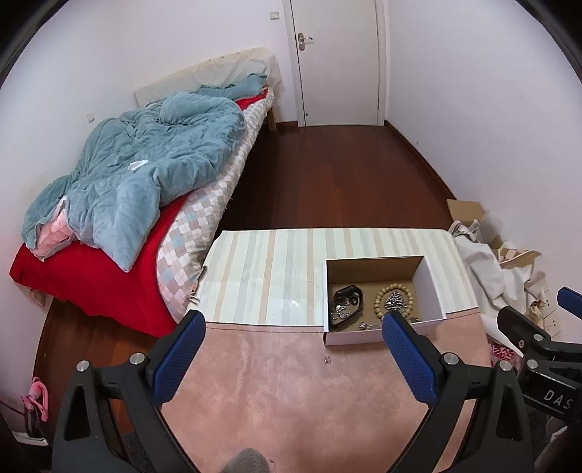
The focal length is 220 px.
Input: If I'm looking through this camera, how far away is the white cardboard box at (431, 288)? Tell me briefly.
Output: Maybe 11.9 inches.
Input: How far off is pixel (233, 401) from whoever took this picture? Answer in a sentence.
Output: Its depth is about 10.8 inches.
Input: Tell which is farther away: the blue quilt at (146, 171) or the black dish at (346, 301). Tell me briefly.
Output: The blue quilt.
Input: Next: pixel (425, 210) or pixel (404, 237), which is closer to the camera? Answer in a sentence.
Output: It's pixel (404, 237).
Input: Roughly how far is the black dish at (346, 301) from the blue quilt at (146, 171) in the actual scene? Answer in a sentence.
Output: I get 21.2 inches.
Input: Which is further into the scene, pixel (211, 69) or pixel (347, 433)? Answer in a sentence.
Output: Pixel (211, 69) is farther.
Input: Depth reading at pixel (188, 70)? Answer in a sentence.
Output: Its depth is about 58.7 inches.
